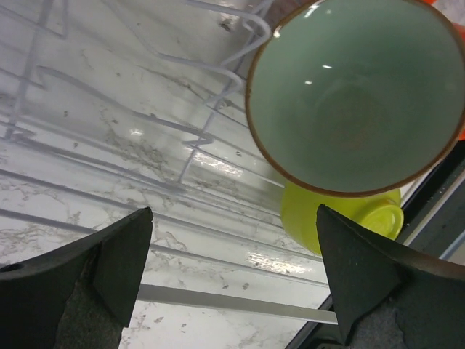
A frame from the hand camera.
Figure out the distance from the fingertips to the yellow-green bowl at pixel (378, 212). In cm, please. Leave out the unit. 12.8
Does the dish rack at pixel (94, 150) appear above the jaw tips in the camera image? Yep.
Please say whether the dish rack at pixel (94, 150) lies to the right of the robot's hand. Nope.
